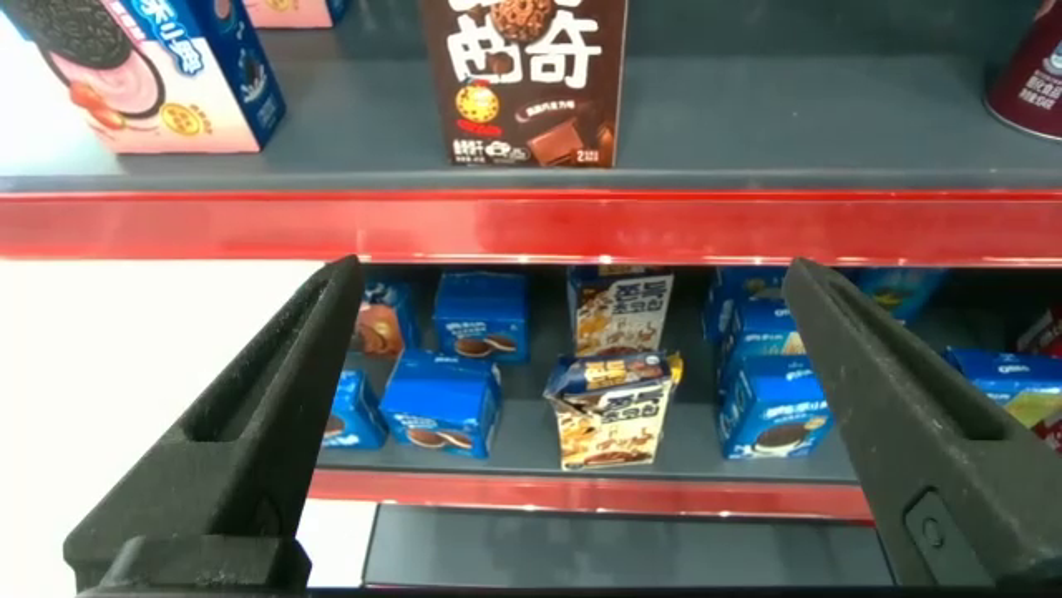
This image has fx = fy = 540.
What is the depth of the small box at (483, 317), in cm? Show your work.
Actual size ≈ 10.1 cm
Opposite edges: (435, 317), (526, 317)
Apparent size = 526 − 435 = 91 px
Depth = focal length × actual size ÷ apparent size = 540 × 10.1 ÷ 91 = 59.9 cm
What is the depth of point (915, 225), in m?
0.23
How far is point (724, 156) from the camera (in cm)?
28.0
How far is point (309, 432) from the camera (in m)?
0.10
